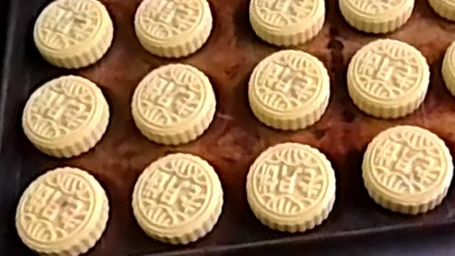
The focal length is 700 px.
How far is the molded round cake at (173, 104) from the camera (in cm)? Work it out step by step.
Edges: (131, 104), (216, 104)
Real span ≈ 7.6 cm
Span in the image = 216 - 131 = 85 px
Depth = focal length · real span / span in the image = 700 · 7.6 / 85 = 62.6 cm
